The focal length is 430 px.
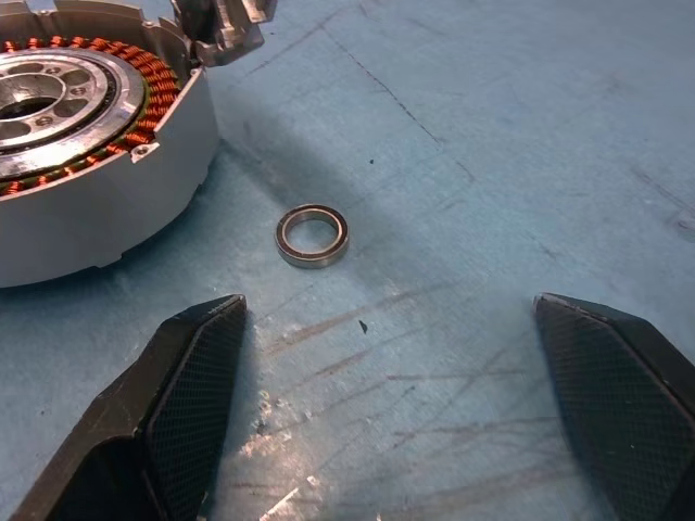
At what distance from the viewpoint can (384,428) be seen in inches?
3.61

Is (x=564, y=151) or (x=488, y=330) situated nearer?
(x=488, y=330)

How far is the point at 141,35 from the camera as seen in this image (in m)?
0.139

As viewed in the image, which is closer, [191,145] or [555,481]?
[555,481]

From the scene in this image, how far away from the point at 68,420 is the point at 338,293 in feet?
0.217

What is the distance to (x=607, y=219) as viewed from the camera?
0.128 m

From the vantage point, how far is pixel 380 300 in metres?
0.110

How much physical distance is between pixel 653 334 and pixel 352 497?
6.2 centimetres

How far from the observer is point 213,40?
0.111m

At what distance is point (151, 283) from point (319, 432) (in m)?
0.058

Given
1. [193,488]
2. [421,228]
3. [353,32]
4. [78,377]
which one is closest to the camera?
[193,488]

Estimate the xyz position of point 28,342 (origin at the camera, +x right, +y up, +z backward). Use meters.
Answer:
(-0.075, -0.019, -0.101)

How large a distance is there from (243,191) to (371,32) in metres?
0.109

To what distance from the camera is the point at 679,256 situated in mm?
121

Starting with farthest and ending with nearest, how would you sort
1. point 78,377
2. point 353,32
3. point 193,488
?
1. point 353,32
2. point 78,377
3. point 193,488

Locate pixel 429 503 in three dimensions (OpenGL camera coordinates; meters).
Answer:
(0.017, -0.048, -0.084)

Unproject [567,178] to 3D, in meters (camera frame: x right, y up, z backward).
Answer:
(0.073, 0.027, -0.139)

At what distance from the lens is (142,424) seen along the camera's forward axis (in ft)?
0.192

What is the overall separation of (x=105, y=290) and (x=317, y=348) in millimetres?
57

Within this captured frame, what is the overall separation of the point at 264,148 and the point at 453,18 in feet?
0.404

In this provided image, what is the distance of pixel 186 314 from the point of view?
0.267 feet

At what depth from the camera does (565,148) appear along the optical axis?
148mm

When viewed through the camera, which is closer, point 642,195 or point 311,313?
point 311,313
